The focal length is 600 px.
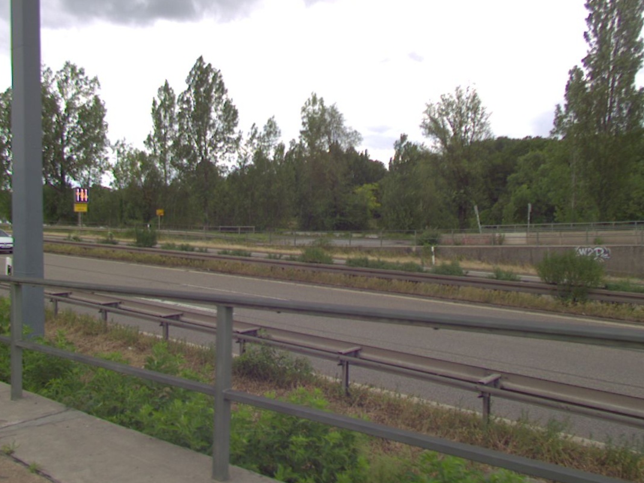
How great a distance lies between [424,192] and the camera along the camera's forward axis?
59721 millimetres

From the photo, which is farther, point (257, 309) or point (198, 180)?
point (198, 180)

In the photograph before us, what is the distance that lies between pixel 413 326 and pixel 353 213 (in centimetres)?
4250

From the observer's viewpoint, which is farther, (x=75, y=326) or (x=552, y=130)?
(x=552, y=130)

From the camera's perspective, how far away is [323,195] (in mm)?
58409

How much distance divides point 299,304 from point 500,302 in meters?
6.21

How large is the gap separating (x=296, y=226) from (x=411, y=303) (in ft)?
154

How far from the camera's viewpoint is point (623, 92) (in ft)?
145

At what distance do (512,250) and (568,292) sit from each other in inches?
636

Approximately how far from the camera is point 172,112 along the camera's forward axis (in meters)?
71.0

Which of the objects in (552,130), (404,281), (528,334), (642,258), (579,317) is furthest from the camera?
(552,130)

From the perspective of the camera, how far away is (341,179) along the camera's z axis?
5756 centimetres

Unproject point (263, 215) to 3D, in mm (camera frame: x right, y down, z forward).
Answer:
(-6582, -2814, 66334)

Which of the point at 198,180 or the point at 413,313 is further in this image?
the point at 198,180

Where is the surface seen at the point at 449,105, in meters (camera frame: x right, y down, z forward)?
(10.54, -11.13, 50.43)

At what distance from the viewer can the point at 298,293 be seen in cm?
2121

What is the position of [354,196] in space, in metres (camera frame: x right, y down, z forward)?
(3.52, -4.81, 65.82)

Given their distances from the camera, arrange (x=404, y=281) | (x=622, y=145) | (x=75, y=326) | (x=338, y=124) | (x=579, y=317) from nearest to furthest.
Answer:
(x=75, y=326), (x=579, y=317), (x=404, y=281), (x=622, y=145), (x=338, y=124)

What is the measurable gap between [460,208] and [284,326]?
38475 mm

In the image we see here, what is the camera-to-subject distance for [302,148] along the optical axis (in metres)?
63.8

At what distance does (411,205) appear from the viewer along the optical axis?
175ft

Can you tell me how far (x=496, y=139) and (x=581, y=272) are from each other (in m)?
32.5

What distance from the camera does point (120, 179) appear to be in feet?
251
